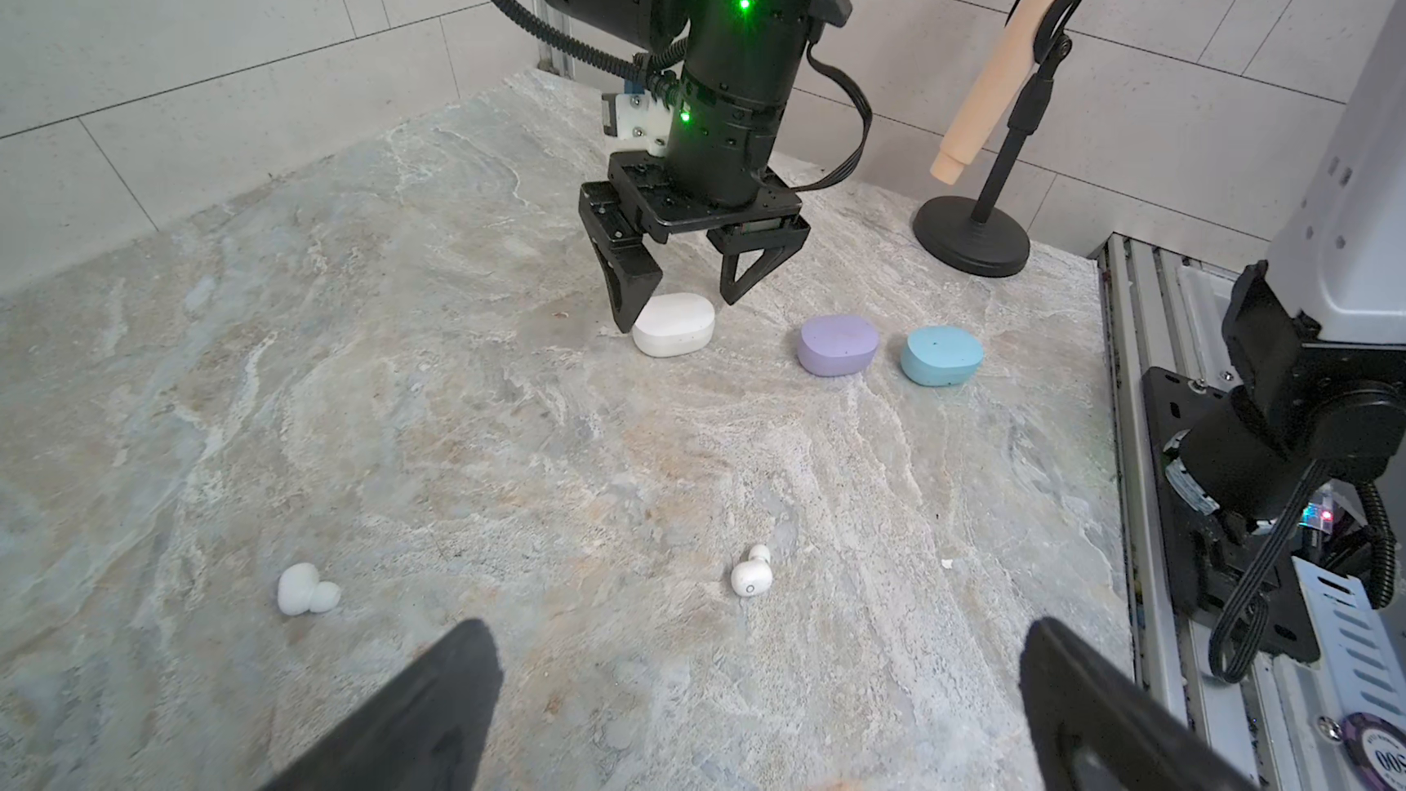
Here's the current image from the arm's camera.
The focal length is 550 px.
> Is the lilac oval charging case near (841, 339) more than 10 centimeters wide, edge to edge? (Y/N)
N
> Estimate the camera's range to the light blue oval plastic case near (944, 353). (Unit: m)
0.40 meters
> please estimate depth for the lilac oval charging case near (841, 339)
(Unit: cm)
40 centimeters
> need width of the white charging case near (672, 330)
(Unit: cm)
4 centimeters
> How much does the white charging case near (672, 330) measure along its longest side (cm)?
6 centimeters
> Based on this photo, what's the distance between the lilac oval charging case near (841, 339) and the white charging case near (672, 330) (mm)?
121 millimeters
